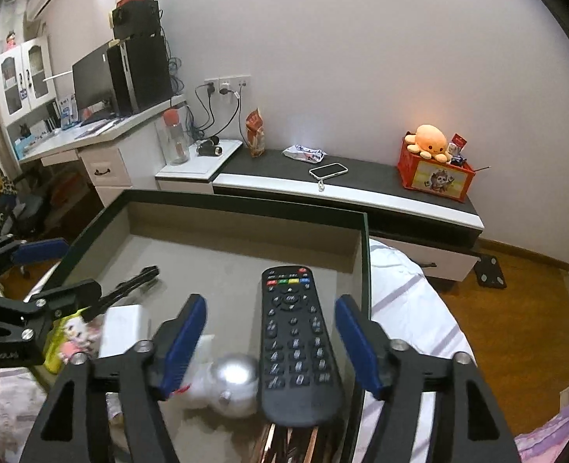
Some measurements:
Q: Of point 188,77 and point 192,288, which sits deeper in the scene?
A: Point 188,77 is the more distant one.
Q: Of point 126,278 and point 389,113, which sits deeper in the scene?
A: Point 389,113 is the more distant one.
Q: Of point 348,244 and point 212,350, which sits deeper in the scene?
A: Point 348,244 is the more distant one.
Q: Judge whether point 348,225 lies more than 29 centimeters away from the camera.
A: Nope
